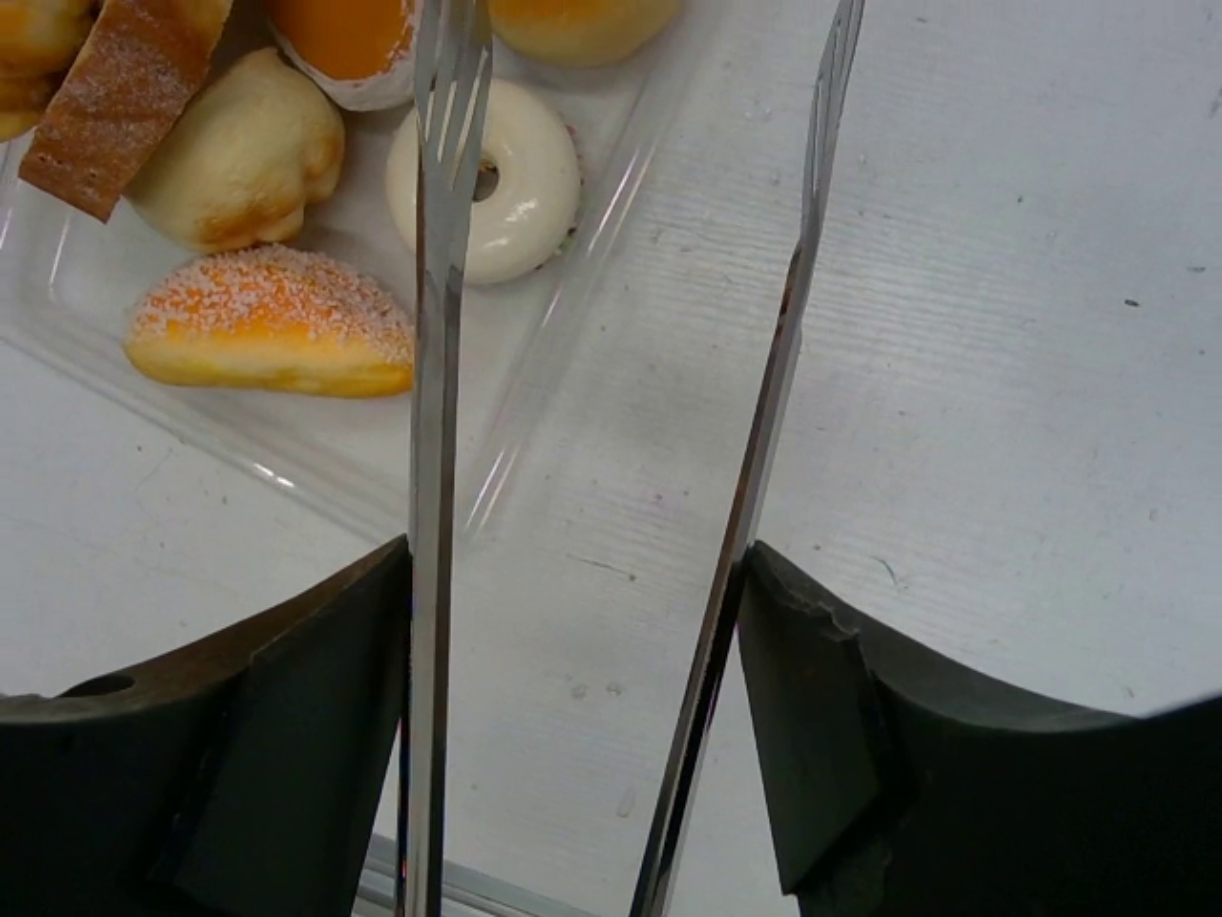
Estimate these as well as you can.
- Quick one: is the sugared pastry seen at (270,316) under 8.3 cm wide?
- yep
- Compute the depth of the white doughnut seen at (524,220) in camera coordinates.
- around 25.3 cm
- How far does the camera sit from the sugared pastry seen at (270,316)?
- around 24.9 cm
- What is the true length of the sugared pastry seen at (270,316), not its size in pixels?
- around 9.4 cm
